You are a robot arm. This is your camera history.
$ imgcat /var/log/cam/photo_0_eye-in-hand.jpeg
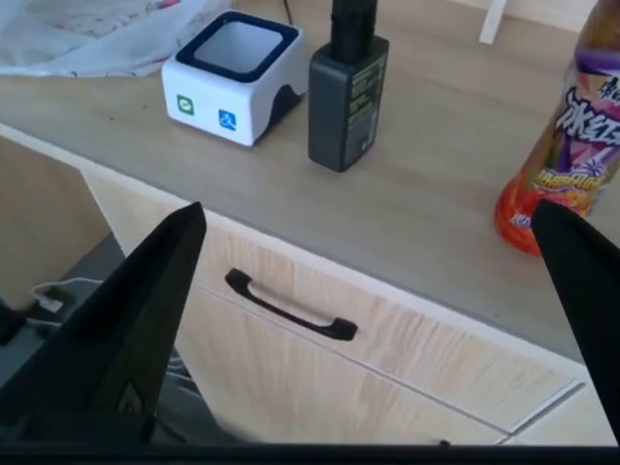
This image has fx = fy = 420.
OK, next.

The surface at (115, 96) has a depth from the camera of 461 mm.
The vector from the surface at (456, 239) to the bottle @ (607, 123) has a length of 140 mm.
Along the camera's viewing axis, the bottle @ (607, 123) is 223 mm out.
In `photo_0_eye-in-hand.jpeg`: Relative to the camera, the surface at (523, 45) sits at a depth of 526 mm.
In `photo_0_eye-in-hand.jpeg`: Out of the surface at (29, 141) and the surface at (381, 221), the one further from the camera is the surface at (29, 141).
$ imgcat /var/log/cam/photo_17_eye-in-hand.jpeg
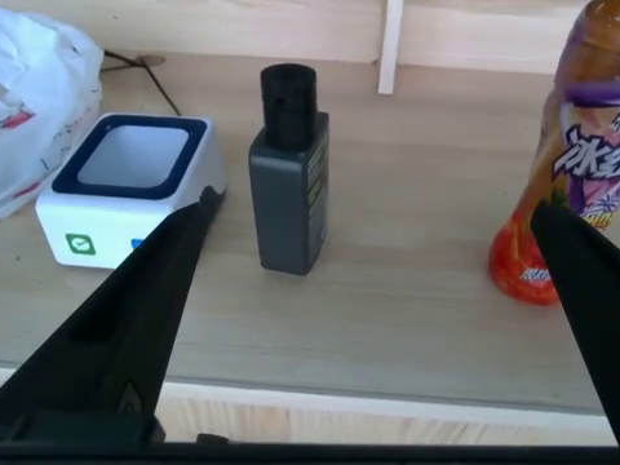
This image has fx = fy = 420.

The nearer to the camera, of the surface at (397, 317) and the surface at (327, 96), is the surface at (397, 317).
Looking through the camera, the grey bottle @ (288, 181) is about 256 mm away.
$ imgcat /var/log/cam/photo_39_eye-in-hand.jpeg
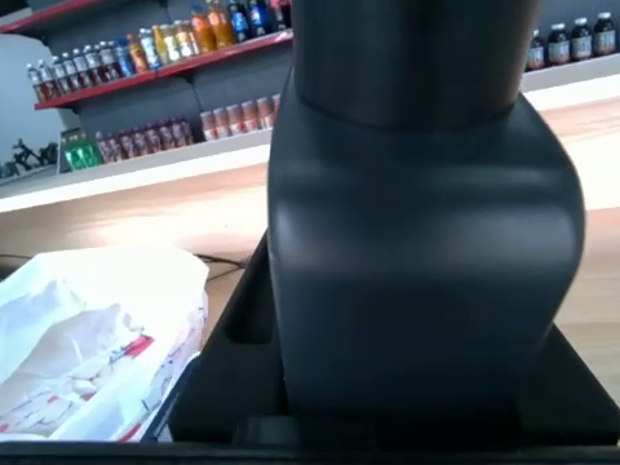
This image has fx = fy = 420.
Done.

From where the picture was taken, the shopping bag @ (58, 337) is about 548 mm away.
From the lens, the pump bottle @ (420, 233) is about 50 mm away.
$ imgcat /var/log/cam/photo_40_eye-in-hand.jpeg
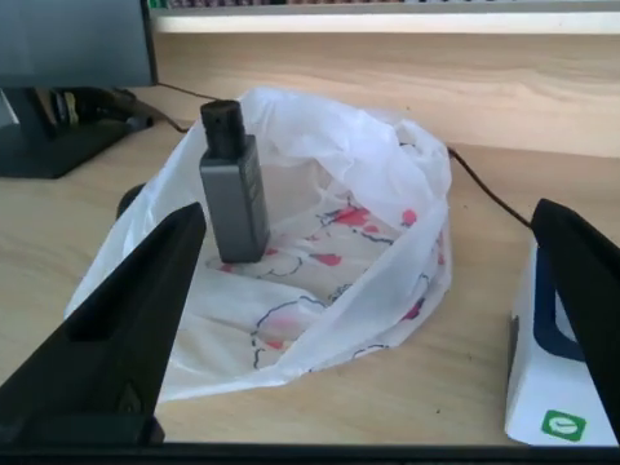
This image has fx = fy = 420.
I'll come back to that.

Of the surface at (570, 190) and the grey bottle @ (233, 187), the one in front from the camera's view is the grey bottle @ (233, 187).
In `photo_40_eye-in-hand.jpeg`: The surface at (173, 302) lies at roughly 100 mm from the camera.
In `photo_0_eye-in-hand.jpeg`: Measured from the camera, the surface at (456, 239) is 337 mm away.
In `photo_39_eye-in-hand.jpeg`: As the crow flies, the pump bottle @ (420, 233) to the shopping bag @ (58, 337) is 606 mm.
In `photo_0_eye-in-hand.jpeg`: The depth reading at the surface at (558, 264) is 105 mm.
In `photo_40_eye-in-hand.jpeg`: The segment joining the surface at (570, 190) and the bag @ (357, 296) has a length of 318 mm.
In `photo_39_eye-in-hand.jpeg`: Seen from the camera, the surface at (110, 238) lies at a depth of 759 mm.
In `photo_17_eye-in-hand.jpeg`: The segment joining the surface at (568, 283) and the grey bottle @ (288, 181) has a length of 179 mm.
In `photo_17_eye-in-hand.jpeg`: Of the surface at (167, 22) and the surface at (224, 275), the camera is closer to the surface at (224, 275).
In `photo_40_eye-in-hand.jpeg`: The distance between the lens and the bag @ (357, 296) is 291 mm.
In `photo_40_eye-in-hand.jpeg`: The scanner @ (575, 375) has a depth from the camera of 198 mm.
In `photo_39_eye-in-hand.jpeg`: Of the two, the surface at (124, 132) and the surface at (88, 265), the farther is the surface at (124, 132).
